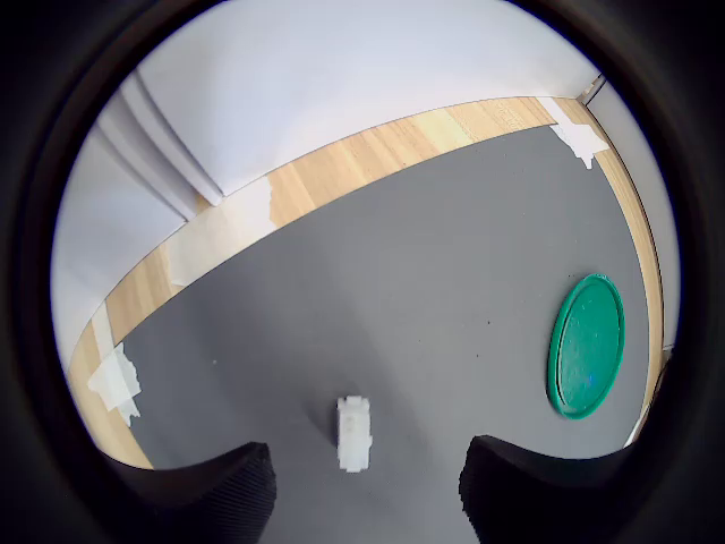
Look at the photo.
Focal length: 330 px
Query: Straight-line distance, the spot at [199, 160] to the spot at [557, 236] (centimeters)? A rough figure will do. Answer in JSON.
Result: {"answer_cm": 17}
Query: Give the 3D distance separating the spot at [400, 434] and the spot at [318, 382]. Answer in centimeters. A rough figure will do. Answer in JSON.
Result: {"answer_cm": 4}
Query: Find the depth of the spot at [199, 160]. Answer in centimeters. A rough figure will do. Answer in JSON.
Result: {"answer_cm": 9}
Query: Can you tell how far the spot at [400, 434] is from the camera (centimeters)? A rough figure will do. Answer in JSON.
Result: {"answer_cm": 12}
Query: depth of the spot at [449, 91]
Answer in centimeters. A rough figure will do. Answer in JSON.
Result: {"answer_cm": 13}
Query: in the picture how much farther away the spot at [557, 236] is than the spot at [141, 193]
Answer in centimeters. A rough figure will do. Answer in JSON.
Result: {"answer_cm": 6}
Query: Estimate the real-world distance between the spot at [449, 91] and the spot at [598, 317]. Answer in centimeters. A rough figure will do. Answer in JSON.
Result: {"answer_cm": 15}
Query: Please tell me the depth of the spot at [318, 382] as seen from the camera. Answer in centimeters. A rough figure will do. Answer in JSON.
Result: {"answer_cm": 12}
